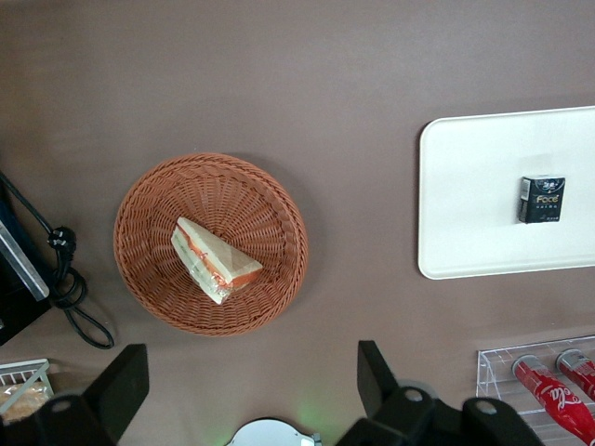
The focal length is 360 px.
how far is the sandwich from the camera along each axis (x right, y up, z backward)? give three numbers in millimeters.
(-117, -44, -500)

